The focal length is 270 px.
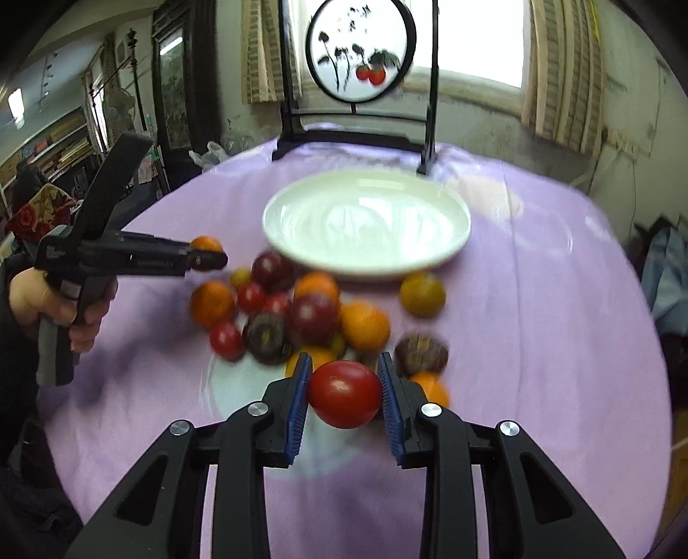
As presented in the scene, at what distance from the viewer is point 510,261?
0.913 ft

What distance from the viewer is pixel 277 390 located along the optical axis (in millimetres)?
89

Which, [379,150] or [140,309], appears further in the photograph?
[379,150]

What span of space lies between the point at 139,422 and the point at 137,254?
5.70 inches

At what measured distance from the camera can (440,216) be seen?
0.33 m

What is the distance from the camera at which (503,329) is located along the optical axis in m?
0.21

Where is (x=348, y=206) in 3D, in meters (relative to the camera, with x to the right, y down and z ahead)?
(0.004, -0.121, 0.360)

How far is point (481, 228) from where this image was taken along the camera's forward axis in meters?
0.33

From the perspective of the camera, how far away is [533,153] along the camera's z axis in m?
0.77

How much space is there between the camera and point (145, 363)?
0.644ft

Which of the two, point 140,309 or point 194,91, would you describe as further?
point 194,91

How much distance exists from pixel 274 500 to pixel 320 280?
0.17 metres

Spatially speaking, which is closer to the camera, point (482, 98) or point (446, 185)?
point (446, 185)

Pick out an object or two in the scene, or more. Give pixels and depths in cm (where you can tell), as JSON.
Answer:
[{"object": "plate", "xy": [447, 249]}, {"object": "round painted screen", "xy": [360, 64], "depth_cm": 38.1}, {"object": "red tomato", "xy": [344, 393], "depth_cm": 9.3}]

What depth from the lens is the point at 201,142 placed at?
1.24 m

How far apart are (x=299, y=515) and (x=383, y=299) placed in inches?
7.66

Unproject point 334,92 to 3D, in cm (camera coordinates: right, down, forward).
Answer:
(-2.5, -45.0, 47.3)

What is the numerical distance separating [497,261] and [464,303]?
0.09 metres
